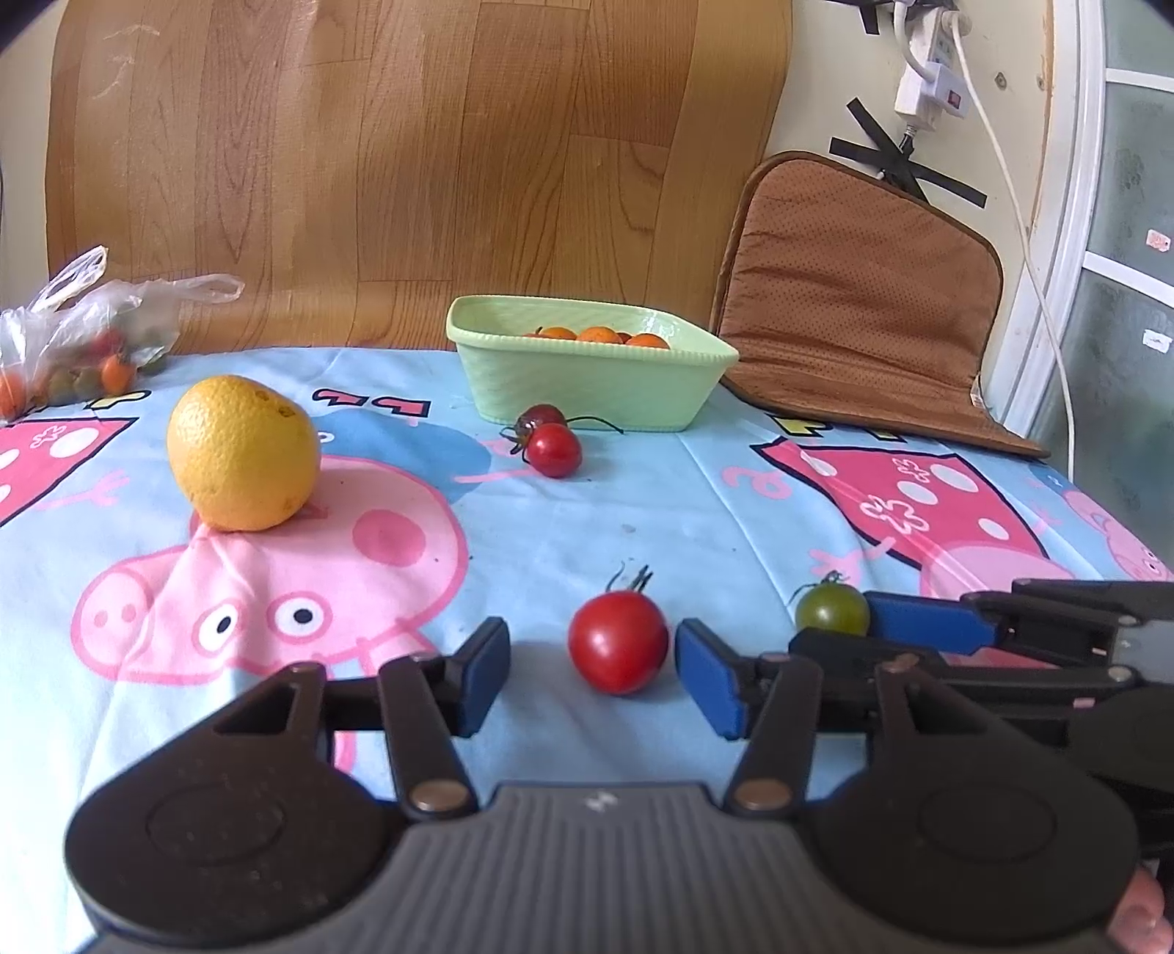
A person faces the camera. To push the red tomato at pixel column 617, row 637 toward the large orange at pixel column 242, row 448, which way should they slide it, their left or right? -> right
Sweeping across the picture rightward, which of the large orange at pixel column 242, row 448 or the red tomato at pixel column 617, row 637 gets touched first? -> the large orange
